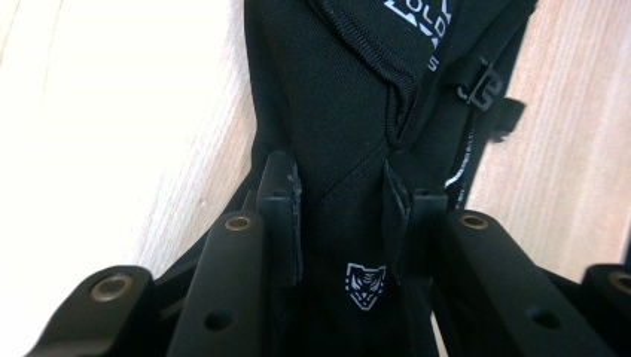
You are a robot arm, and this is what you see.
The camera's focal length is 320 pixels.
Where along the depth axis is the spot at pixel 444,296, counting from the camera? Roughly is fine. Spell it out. Three inches
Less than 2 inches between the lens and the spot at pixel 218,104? No
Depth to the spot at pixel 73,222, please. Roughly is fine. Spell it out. Four inches
